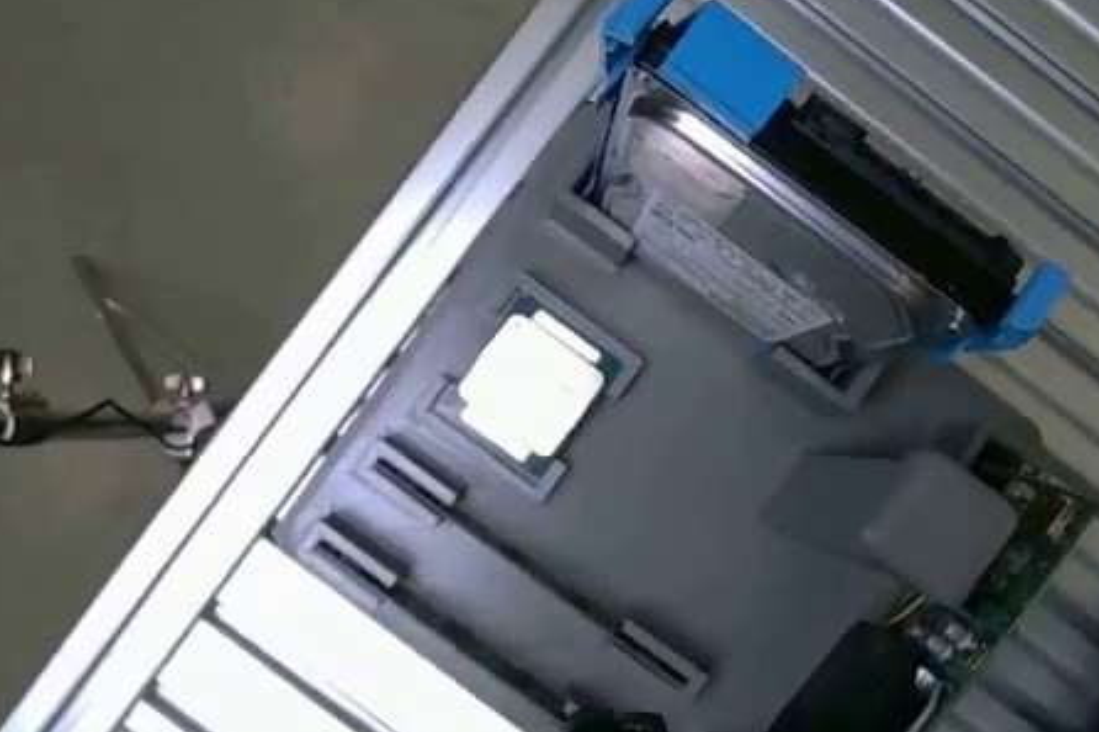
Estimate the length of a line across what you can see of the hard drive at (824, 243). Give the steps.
Real size ≈ 9.8 cm
Opposite edges: (620, 99), (958, 337)
Size in pixels = sqrt((958 - 620)^2 + (337 - 99)^2) = 413 px
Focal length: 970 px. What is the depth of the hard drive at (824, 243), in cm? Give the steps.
Distance = focal length * real size / size in pixels = 970 * 9.8 / 413 = 23.0 cm
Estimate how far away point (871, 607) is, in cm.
35.9
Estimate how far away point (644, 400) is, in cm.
36.1
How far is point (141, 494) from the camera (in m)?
1.21
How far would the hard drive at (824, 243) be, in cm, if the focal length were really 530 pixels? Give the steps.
Distance = focal length * real size / size in pixels = 530 * 9.8 / 413 = 12.6 cm
